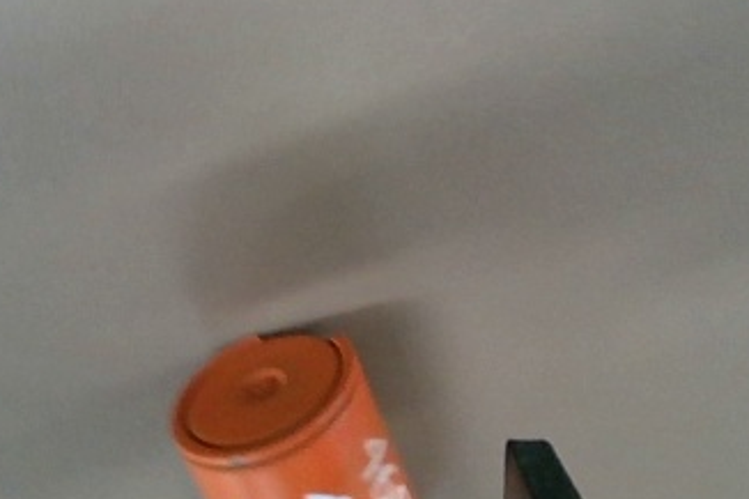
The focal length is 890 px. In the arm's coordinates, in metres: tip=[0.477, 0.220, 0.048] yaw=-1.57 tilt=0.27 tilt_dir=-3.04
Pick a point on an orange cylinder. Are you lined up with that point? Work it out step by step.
Orange cylinder: pixel (283, 440)
Where the gripper would land: (254, 295)
Error right in the image ≈ 0.007 m
Error up in the image ≈ -0.013 m
Image right, in the arm's axes = (cos(yaw), sin(yaw)) = (cos(-1.57), sin(-1.57)) = (0.001, -1.000)
Image up, in the arm's axes = (-sin(yaw), cos(yaw)) = (1.000, 0.001)
Move = error right * image right + error up * image up = 0.007 * (0.001, -1.000) + (-0.013) * (1.000, 0.001) = (-0.013, -0.007) m
Target = tip + move = (0.477, 0.220) + (-0.013, -0.007) = (0.464, 0.213) m
Length of the move = sqrt((-0.013)^2 + (-0.007)^2) = 0.015 m
Lined up (within 0.02 m)? 0.015 < 0.02, so yes
